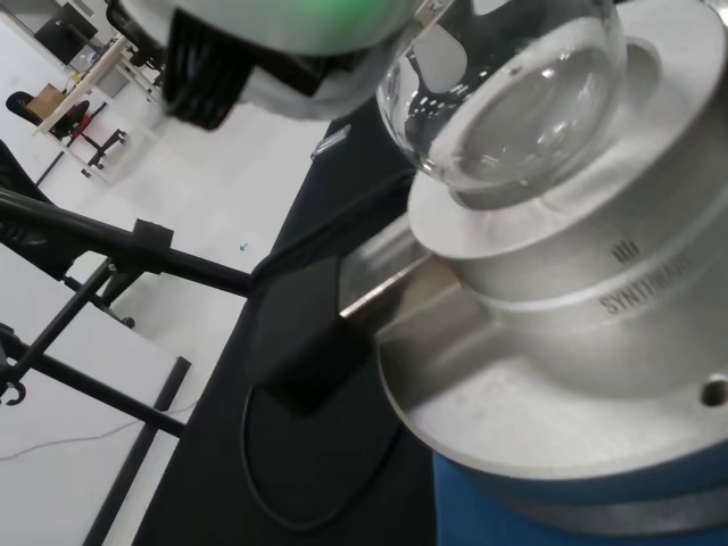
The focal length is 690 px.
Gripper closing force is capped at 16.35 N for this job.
Input: distance camera the metal block near (570, 296)
Measure in meters. Tell me briefly.
Output: Depth: 0.138 m.
Input: how far past point (701, 487) is point (35, 521), depth-wise
Measure in meters. Tell me briefly.
Output: The gap is 1.519 m.
Input: Does point (652, 320) sit beyond the 0.08 m mark from the camera? (Y/N)
Output: Y.
Input: How far back from the lens is point (51, 55) in meters? Tell me briefly.
Output: 5.257 m, roughly.
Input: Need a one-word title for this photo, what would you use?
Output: Laboratory
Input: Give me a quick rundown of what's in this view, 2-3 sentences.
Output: A clear rounded vessel sits in a round silver metal holder, with a blue surface below it and a black work surface alongside. Part of a white device with a green glow hangs into the top of the frame. Beyond the bench there's a pale floor with black framing, and a desk and chair further back.
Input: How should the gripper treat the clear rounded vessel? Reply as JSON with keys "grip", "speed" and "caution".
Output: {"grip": "gentle, low force", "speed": "slow", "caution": "looks like glass, so avoid knocking it against the metal"}
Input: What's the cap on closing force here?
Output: 16.35 N
